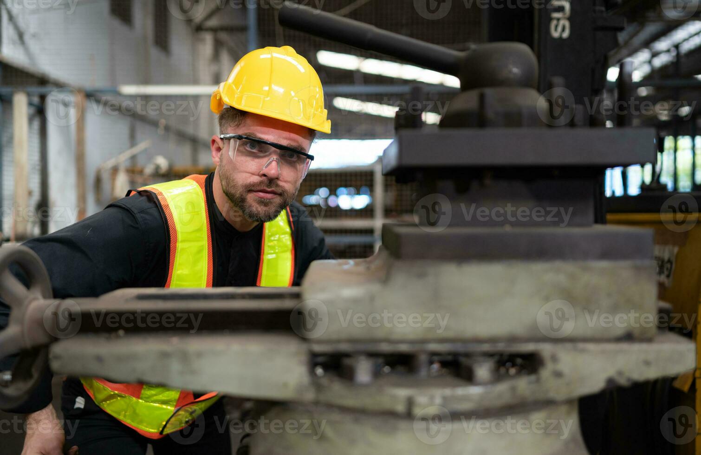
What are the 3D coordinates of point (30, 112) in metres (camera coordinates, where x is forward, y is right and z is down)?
(5.53, -3.91, -1.40)

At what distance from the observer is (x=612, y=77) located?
6.51m

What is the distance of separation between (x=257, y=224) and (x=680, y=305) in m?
1.60

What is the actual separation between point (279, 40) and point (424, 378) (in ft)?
32.5

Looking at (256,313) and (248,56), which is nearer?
(256,313)

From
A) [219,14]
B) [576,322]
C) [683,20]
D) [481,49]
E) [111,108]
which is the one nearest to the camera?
[576,322]

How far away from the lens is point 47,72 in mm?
6039

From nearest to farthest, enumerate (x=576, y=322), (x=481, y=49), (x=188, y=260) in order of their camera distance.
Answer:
(x=576, y=322), (x=481, y=49), (x=188, y=260)

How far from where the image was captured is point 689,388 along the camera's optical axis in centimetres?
146

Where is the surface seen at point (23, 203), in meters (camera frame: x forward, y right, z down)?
(5.08, -3.67, -0.27)

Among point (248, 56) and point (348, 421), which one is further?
point (248, 56)

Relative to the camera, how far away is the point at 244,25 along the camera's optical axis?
1070 cm

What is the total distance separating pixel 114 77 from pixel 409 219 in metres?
5.55

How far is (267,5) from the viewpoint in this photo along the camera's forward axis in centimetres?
757

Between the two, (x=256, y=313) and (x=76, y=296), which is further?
(x=76, y=296)

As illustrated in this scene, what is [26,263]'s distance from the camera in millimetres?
846

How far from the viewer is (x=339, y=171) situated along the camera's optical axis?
613 centimetres

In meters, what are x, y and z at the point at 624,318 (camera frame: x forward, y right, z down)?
(0.76, 0.46, 0.15)

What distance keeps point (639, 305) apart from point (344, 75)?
12477 mm

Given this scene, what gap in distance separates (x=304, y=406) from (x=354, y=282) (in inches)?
9.2

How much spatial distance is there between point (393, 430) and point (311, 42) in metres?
9.85

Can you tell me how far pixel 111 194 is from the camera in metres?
6.90

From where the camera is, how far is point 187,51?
1043 cm
